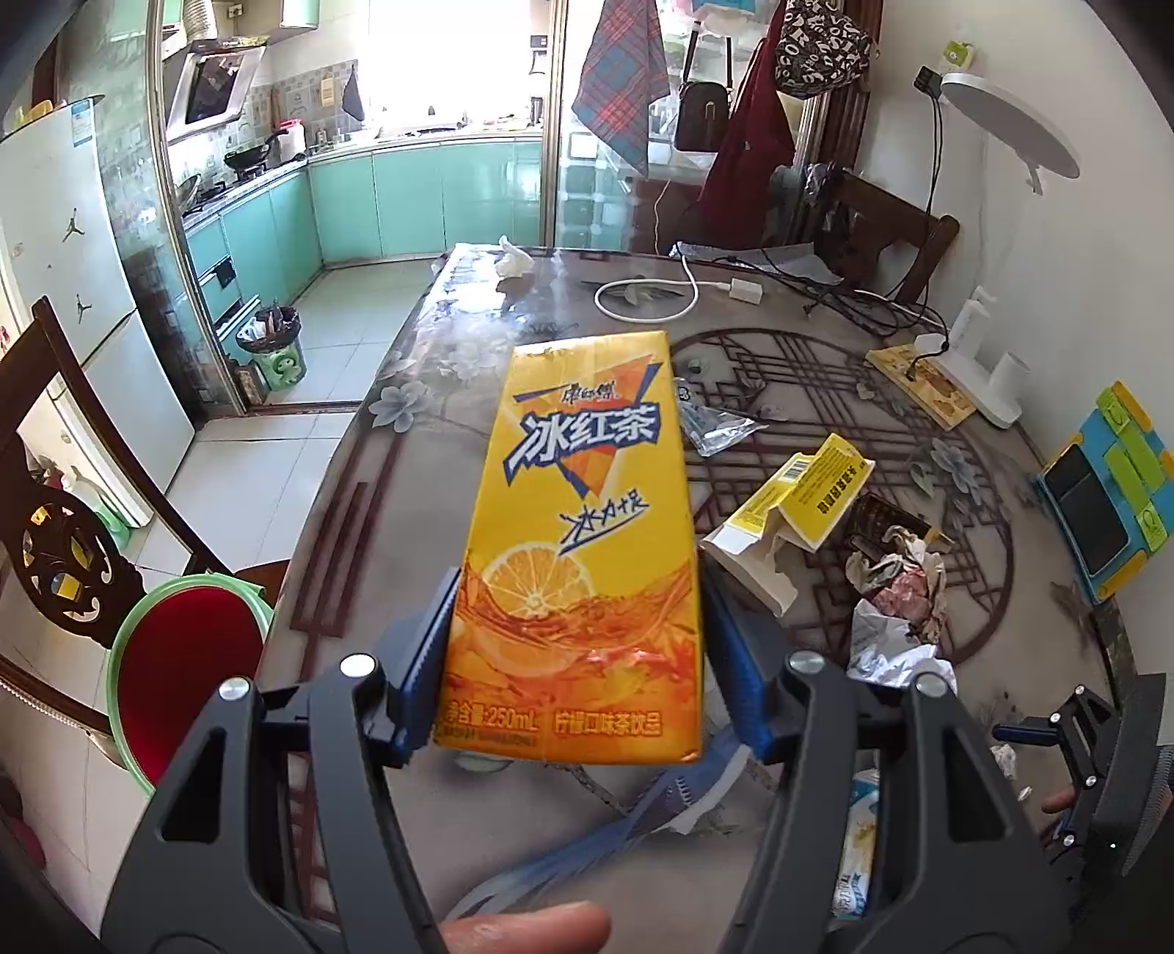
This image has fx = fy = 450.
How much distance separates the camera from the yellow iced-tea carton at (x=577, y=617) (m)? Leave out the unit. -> 0.090
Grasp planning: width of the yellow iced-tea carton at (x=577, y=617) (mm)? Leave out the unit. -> 53
